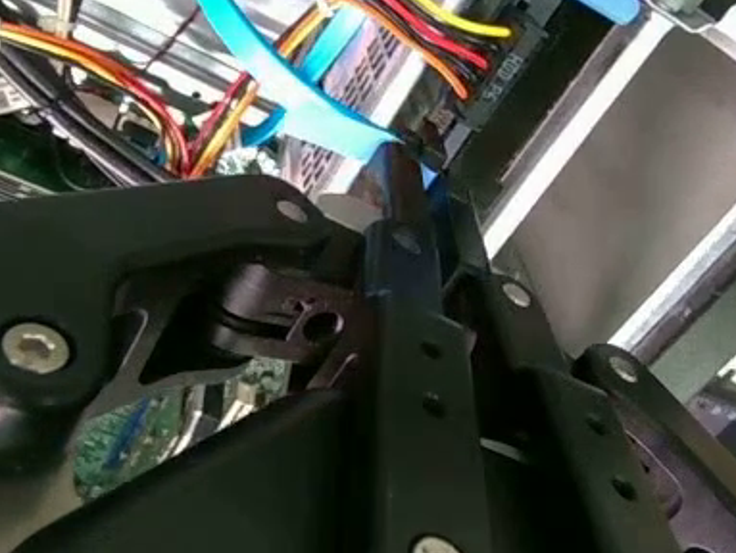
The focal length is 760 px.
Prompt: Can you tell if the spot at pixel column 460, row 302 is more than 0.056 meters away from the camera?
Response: Yes

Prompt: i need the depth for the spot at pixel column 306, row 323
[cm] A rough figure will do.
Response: 11 centimeters

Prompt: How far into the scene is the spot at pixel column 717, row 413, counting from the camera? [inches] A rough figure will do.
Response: 18 inches

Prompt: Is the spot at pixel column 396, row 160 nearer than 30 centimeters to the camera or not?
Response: Yes

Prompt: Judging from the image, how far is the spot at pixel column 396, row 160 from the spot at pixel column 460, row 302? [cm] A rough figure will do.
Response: 3 centimeters

